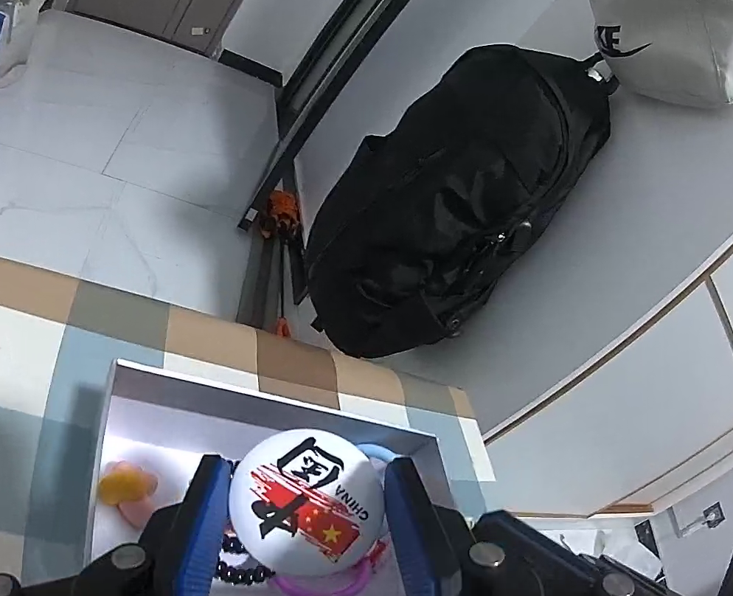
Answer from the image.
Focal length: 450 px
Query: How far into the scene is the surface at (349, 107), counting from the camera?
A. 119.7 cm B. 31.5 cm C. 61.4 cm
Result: A.
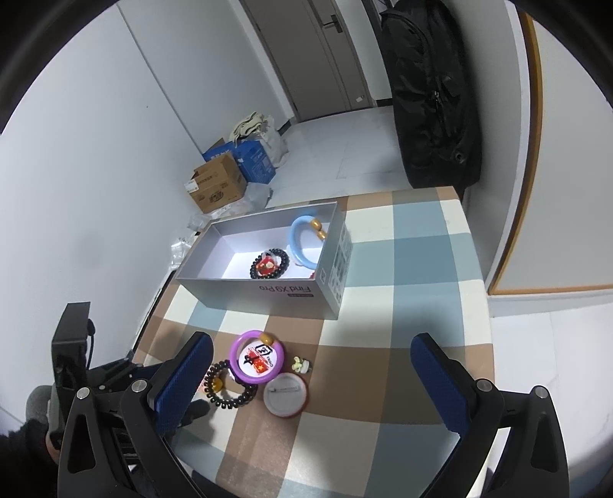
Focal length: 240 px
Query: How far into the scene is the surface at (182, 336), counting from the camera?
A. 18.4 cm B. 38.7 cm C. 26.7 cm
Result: C.
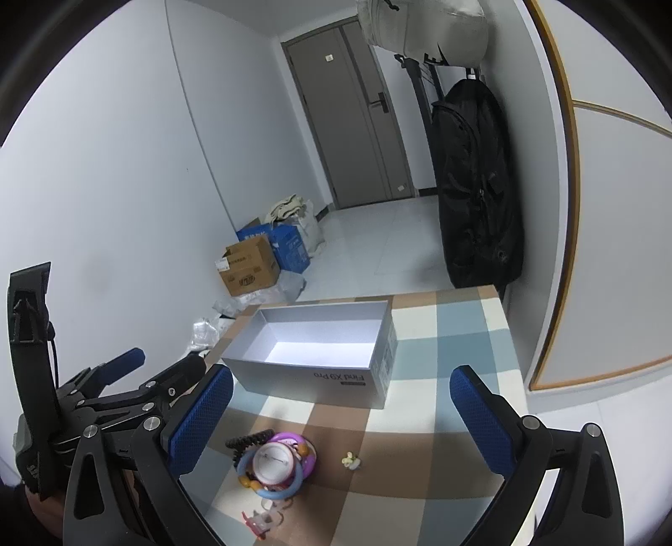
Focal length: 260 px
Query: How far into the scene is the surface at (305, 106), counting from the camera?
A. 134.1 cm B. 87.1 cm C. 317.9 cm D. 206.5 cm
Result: D.
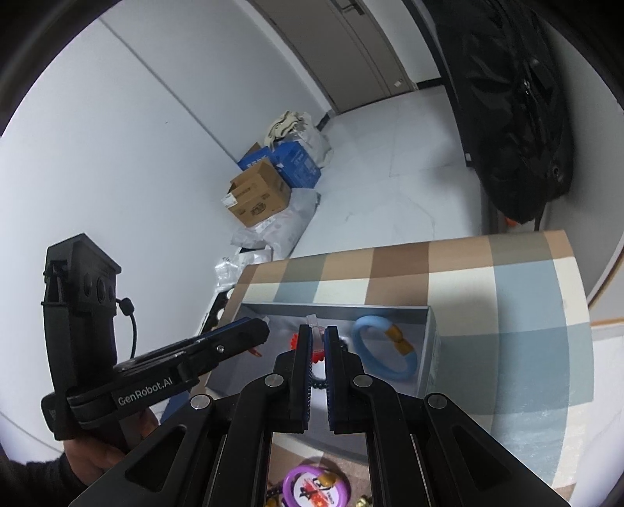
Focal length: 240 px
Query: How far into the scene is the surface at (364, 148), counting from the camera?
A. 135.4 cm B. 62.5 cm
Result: A.
